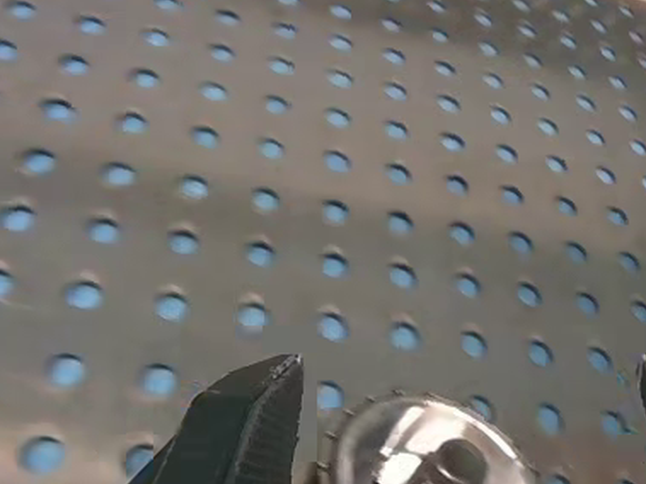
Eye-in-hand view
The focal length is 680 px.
| less depth (the point at (600,24) vs the point at (575,225)) | the point at (575,225) |
| less depth (the point at (493,237) vs the point at (367,45)) | the point at (493,237) |
| less depth (the point at (461,5) vs the point at (137,19)) | the point at (137,19) |
| the point at (575,188) distance to camera | 21 centimeters |
| straight-line distance the point at (493,237) to the point at (137,19) | 13 centimeters |
| est. distance the point at (367,45) to the point at (575,225) | 9 centimeters |
